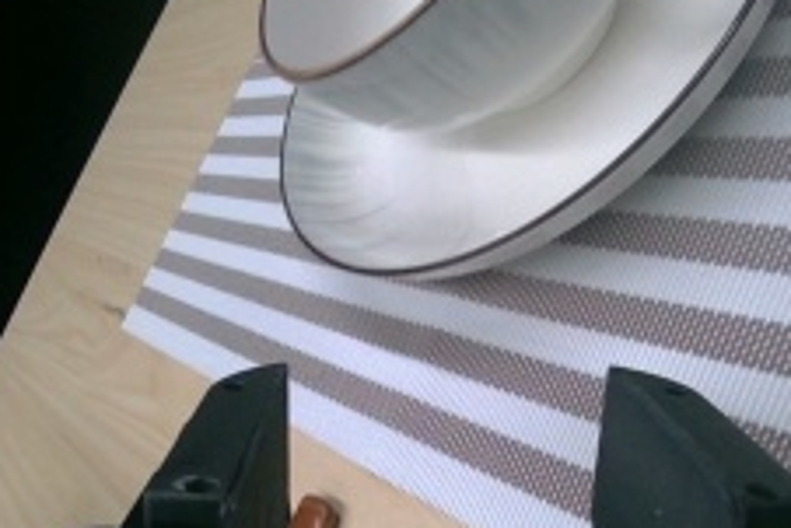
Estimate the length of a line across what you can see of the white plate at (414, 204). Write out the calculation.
True size ≈ 14.7 cm
Edge pixels: (295, 222), (760, 27)
Size in the image = √((760 − 295)² + (222 − 27)²) = 504 px
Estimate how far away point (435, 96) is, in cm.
19.3
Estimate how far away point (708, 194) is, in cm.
18.9
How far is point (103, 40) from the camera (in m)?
1.084
